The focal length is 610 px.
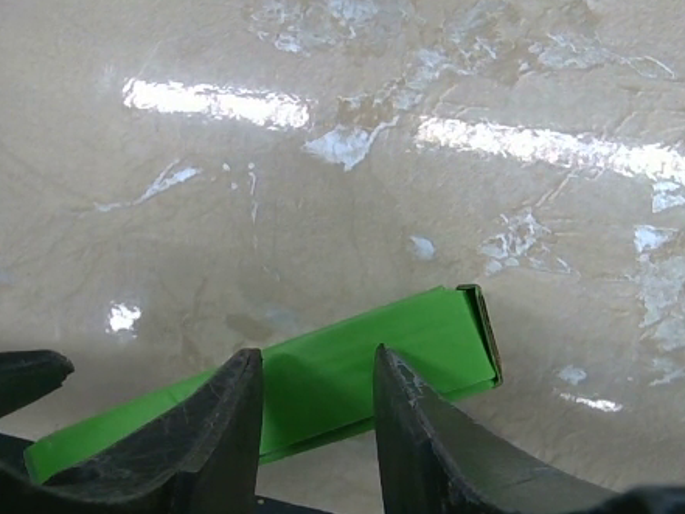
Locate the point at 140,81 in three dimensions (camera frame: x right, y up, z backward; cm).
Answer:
(-7.9, 6.8, -23.9)

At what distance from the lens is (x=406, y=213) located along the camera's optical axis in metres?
0.23

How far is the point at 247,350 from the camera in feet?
0.47

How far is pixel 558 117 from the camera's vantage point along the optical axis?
21.7 cm

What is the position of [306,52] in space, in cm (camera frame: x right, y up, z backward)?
(-1.3, 7.5, -22.9)

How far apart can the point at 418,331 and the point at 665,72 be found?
136 mm

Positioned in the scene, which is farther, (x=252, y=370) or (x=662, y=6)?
(x=662, y=6)

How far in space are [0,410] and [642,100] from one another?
8.63 inches

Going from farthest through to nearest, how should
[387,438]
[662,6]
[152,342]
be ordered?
[152,342] → [662,6] → [387,438]

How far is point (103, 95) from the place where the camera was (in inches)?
9.52

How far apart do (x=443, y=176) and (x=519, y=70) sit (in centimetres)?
4.4

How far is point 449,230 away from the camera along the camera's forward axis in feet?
0.73

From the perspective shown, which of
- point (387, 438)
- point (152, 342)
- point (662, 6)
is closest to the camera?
point (387, 438)

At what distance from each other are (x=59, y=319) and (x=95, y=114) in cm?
8.5

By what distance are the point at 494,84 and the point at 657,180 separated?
65 millimetres

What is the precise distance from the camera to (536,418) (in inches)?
8.71

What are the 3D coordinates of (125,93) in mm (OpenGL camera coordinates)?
(-86, 64, -240)

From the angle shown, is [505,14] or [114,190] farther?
[114,190]

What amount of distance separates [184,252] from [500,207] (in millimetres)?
121

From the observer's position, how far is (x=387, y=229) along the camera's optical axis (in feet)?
0.74

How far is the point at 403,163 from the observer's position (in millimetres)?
225

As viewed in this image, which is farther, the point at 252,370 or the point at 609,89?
the point at 609,89

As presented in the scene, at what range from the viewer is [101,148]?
0.24 metres
